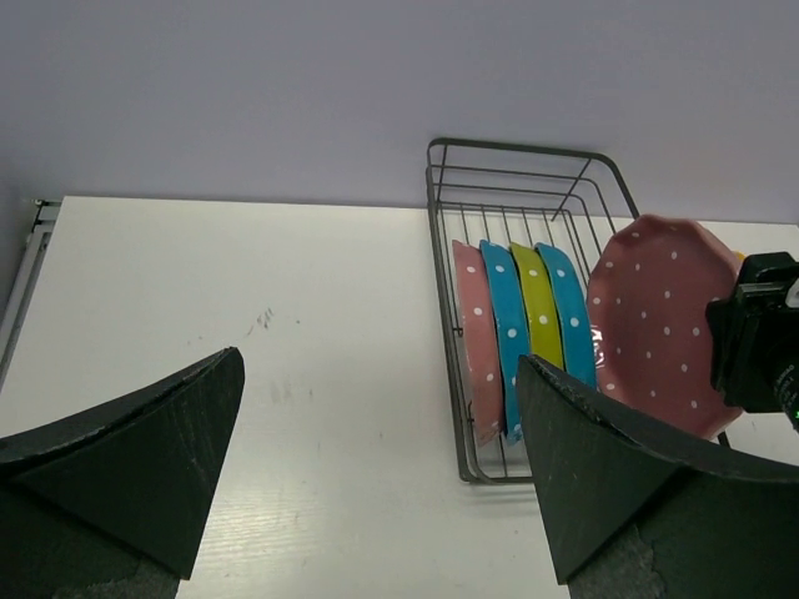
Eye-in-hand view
Which direction of camera yaw, right or left, would take the yellow-green plate at <539, 310> farther from the middle of the image? -> Left
Is the strip of image to the left of the yellow-green plate at <539, 310> wider than the strip to its right? -> Yes
